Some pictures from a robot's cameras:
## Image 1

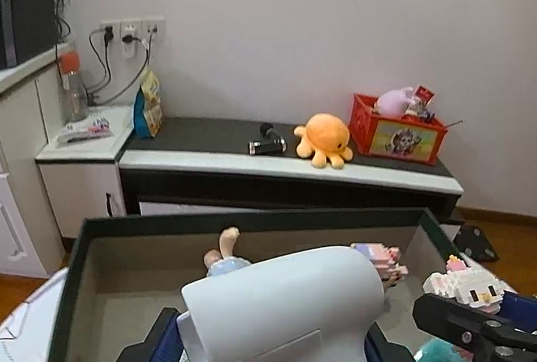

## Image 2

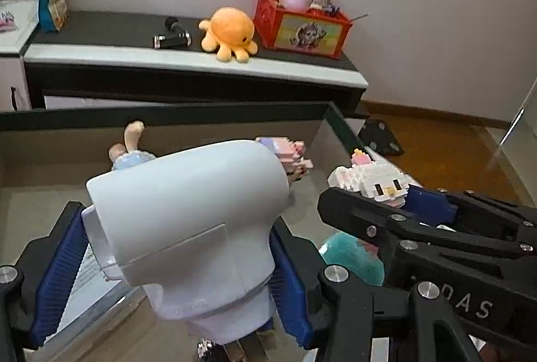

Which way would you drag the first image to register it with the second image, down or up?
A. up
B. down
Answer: A.
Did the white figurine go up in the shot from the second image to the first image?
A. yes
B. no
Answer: B.
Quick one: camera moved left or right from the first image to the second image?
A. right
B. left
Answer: A.
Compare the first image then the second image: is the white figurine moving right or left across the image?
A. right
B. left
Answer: B.
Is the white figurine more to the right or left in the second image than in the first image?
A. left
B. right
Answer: A.
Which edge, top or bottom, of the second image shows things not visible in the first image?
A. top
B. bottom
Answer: B.
